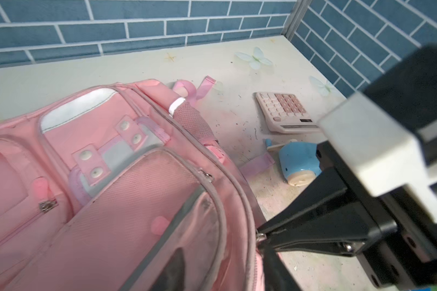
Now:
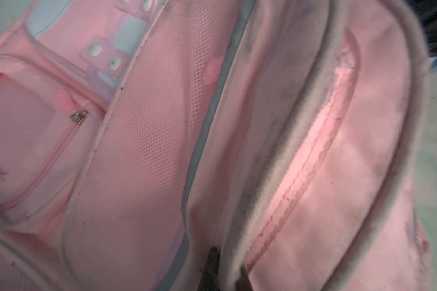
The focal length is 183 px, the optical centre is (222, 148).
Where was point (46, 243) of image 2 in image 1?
out of view
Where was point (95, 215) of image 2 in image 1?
out of view
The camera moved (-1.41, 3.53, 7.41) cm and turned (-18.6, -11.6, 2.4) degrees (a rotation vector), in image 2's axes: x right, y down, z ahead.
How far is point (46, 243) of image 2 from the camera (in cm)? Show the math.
In image 1: out of view, so can't triangulate
Depth by eye ~ 15.0 cm
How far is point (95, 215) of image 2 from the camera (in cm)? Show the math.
In image 1: out of view, so can't triangulate
Depth by eye ~ 13.6 cm
